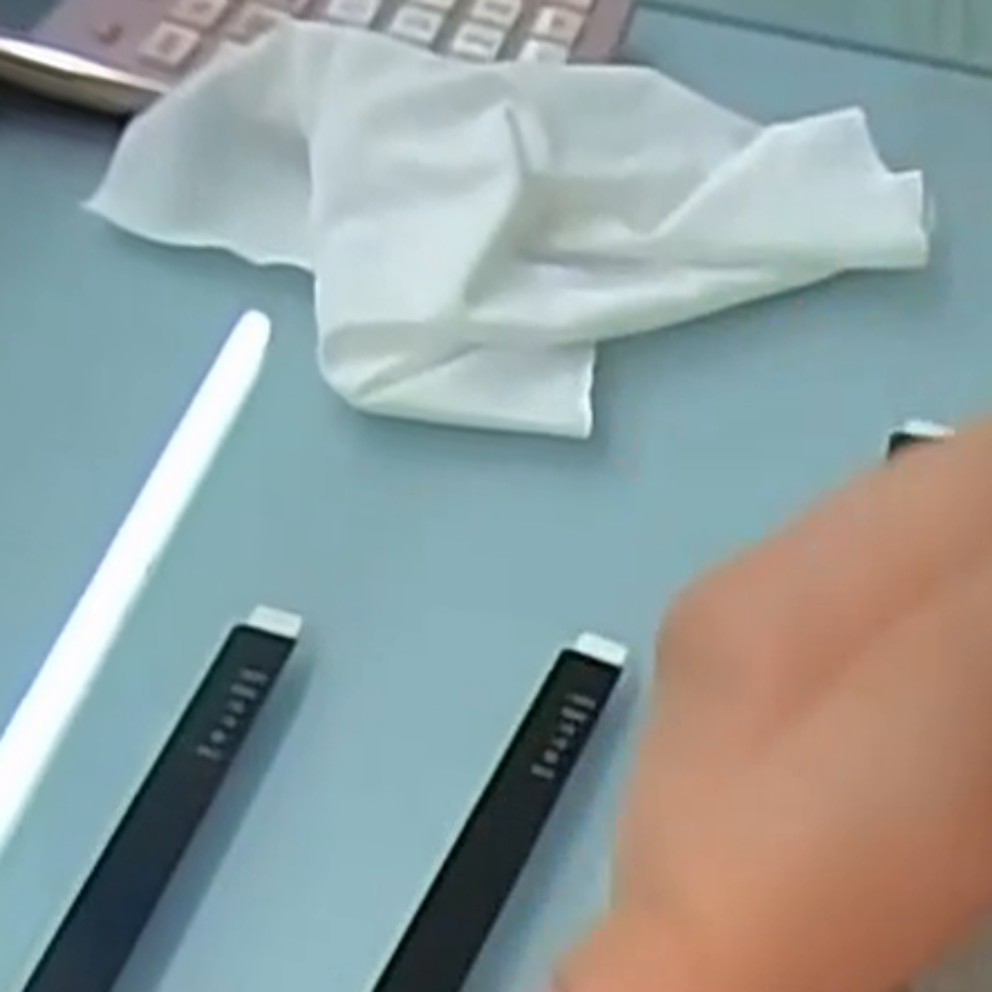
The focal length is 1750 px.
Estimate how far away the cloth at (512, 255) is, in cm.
36.3
